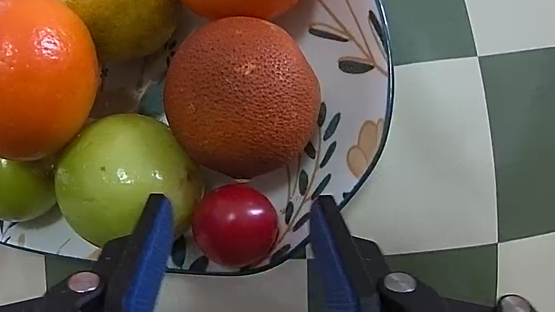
If a vertical line is drawn on the image halfway between the yellow-green citrus and the small red fruit at (234, 224), is the yellow-green citrus to its left or right? -> left
Hit the yellow-green citrus from its left side, as seen in the image: would it move toward the picture's middle? -> yes
